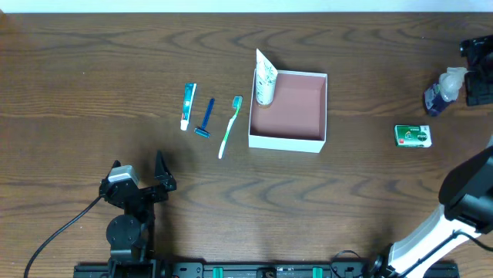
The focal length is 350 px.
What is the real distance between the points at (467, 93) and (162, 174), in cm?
65.3
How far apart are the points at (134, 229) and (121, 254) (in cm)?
4.3
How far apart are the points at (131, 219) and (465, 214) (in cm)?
52.5
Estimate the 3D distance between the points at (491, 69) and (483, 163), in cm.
27.2
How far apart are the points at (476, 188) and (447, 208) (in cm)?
6.1
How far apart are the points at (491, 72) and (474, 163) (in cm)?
25.9
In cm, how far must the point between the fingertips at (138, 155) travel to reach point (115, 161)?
4.8
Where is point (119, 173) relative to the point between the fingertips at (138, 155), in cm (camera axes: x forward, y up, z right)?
-0.1, -3.8, -4.1
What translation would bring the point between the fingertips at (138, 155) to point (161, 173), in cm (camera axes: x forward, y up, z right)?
-6.2, -3.2, 6.5
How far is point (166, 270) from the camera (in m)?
0.73
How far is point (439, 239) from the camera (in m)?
0.57
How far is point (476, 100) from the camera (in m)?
0.74
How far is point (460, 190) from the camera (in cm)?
49.2
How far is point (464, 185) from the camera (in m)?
0.49
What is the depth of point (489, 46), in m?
0.71
